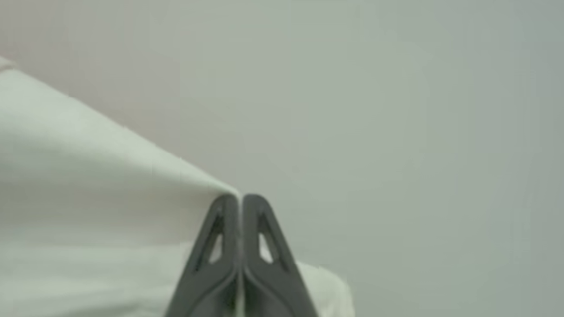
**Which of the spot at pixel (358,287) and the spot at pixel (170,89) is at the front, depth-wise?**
It's the spot at pixel (170,89).

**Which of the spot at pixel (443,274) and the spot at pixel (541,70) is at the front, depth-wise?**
It's the spot at pixel (541,70).

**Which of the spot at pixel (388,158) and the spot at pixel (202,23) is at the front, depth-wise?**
It's the spot at pixel (202,23).

